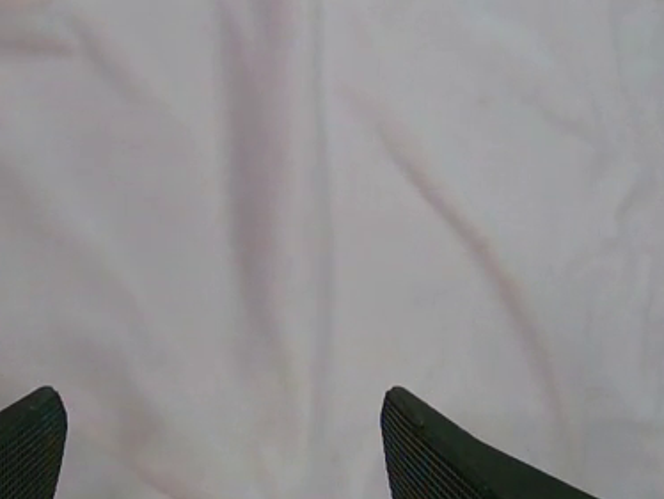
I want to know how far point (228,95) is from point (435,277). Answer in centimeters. 14cm
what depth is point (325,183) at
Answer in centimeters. 33cm
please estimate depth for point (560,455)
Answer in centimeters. 43cm
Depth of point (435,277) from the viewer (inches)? 15in
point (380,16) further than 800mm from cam nope
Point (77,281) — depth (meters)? 0.26m
